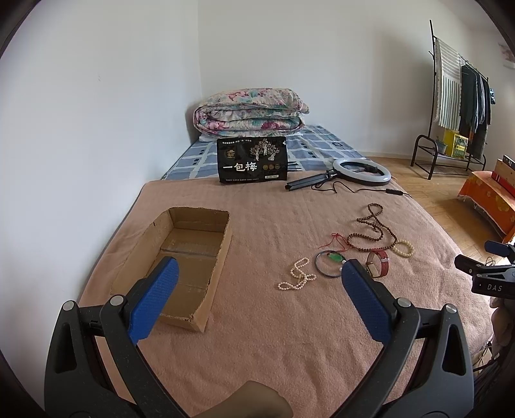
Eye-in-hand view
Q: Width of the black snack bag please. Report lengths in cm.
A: 14.8 cm
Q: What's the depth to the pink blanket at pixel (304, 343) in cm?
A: 23.9 cm
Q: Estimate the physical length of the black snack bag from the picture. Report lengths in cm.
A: 23.7 cm
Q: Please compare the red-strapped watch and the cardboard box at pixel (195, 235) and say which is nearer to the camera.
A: the red-strapped watch
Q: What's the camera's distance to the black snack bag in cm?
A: 65.6 cm
